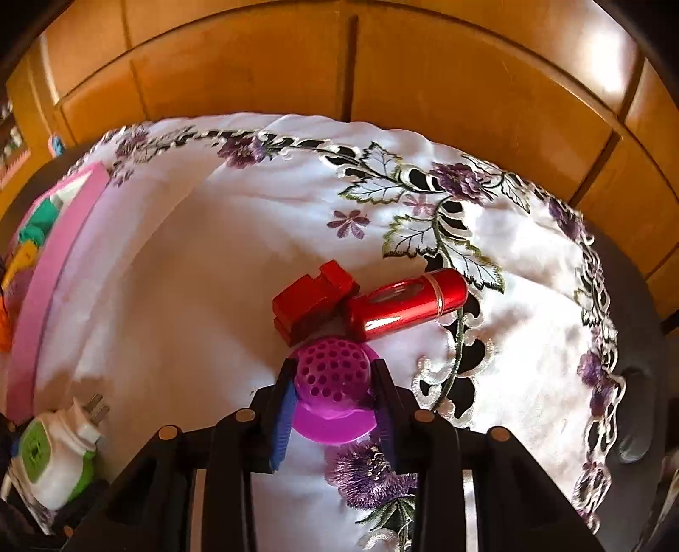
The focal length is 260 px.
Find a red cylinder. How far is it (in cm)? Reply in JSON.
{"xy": [399, 305], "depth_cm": 12.6}
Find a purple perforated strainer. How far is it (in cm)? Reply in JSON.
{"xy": [333, 412], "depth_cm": 10.0}
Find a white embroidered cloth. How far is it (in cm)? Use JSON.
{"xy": [182, 255], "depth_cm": 15.7}
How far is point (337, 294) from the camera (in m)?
0.122
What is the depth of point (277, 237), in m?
0.168
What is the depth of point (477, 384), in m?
0.127
